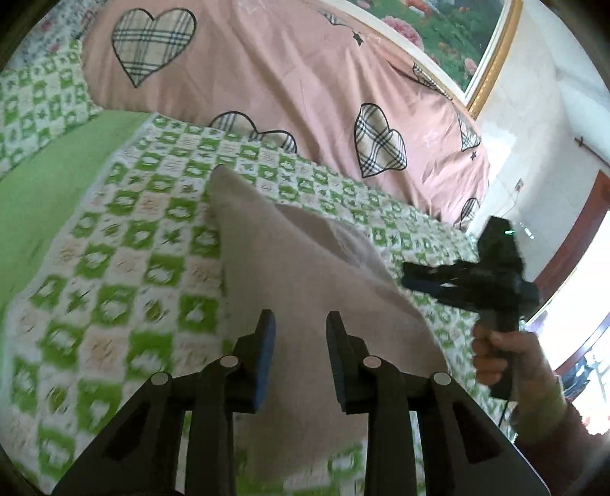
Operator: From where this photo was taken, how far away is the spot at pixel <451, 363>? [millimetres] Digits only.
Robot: 292
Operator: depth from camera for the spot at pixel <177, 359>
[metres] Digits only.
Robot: 0.162
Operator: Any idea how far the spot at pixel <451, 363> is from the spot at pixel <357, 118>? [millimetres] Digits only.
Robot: 544
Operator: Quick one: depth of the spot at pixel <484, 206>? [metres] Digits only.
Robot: 1.088
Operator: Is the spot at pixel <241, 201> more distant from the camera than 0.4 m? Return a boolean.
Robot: False
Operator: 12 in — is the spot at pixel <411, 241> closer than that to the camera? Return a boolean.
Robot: False
